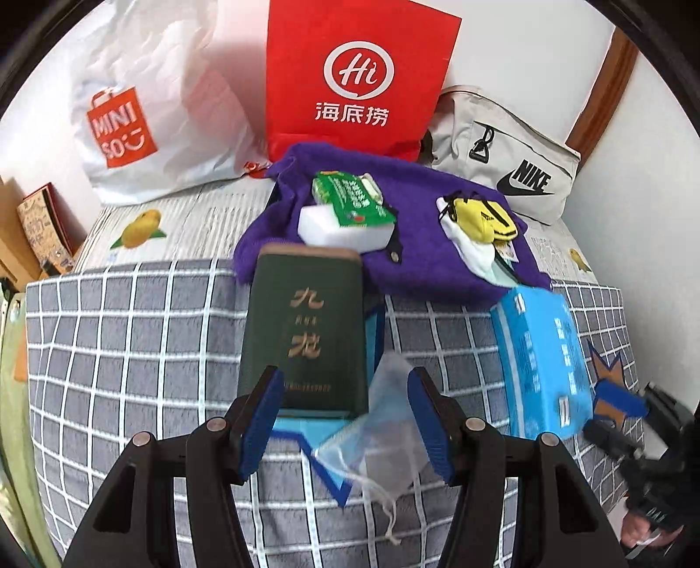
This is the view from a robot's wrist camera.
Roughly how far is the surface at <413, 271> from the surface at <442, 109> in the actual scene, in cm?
Approx. 32.1 cm
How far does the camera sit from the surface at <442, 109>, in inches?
Approx. 13.1 in
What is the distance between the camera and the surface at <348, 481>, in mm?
Approx. 171 mm
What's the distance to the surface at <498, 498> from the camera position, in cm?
Approx. 4.3 cm
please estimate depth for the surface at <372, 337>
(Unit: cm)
Approx. 23.6 cm
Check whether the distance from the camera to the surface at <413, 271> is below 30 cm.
Yes
